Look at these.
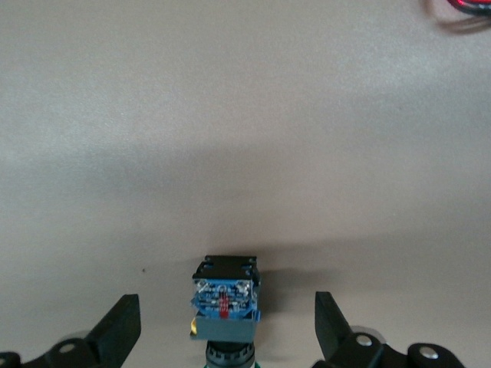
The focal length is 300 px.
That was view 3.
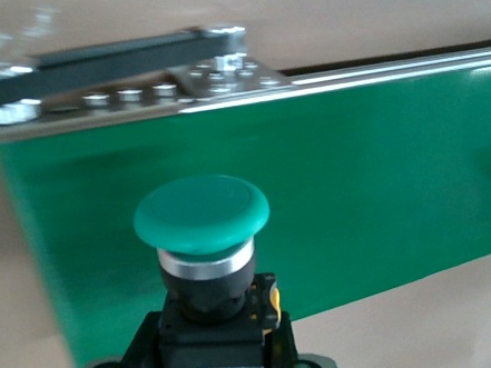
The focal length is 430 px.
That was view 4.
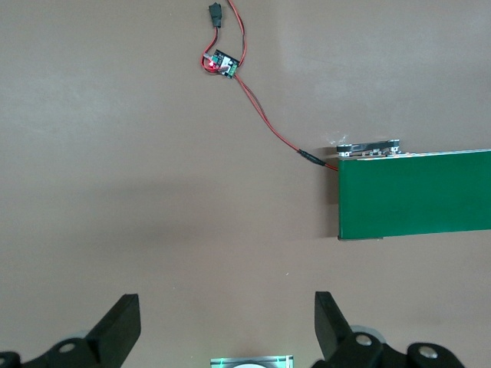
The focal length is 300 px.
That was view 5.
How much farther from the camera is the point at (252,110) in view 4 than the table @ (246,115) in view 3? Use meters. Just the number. 0.04
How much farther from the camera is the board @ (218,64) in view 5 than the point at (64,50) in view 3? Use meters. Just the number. 0.38
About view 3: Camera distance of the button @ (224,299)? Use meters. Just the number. 0.16
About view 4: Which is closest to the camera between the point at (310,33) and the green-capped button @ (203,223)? green-capped button @ (203,223)
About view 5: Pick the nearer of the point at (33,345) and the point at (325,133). point at (325,133)
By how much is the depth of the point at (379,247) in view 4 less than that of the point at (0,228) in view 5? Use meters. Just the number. 0.37
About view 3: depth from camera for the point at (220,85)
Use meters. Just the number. 0.16
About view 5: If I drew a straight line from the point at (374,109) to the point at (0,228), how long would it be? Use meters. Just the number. 0.81
